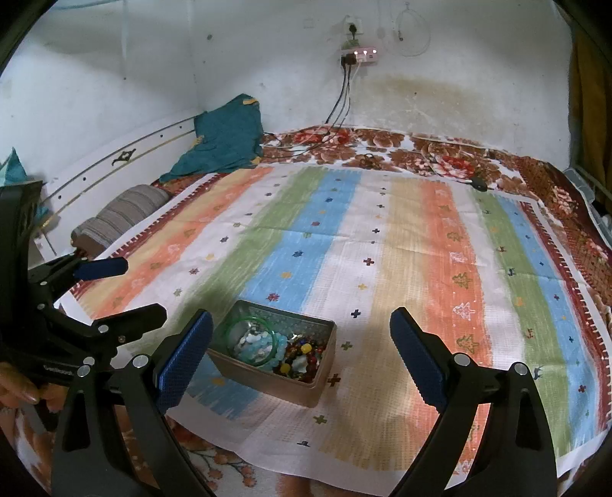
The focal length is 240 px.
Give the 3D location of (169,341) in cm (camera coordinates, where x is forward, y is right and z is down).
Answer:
(8.0, -5.6, 3.8)

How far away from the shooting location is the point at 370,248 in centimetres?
45.5

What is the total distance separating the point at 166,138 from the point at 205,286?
1044 millimetres

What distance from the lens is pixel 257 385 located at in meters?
0.24

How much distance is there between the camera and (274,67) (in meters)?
0.90

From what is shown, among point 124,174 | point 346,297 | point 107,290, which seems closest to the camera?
point 346,297

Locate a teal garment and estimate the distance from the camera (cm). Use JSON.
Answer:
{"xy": [225, 138], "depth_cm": 98.4}

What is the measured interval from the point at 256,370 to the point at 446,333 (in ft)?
0.90

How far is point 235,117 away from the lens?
1.05 m

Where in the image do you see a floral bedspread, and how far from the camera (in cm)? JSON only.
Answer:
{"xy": [420, 153], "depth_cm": 81.0}

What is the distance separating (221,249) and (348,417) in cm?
42.0

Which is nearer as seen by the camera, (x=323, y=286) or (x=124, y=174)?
(x=323, y=286)

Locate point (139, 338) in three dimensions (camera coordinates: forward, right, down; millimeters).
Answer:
(109, -101, 54)

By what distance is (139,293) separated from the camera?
40.4cm

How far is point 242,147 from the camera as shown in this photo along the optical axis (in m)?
0.97

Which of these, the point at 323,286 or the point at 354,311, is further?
the point at 323,286

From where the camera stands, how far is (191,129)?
113.2 centimetres

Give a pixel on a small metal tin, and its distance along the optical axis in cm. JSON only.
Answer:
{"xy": [267, 386], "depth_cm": 23.4}

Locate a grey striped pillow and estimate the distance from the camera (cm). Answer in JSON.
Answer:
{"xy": [118, 218], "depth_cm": 60.5}

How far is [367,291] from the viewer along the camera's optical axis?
37.7 cm

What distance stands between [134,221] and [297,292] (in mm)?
637

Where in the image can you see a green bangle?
[233, 329]

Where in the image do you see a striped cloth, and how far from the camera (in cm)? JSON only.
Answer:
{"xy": [382, 249], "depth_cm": 44.8}
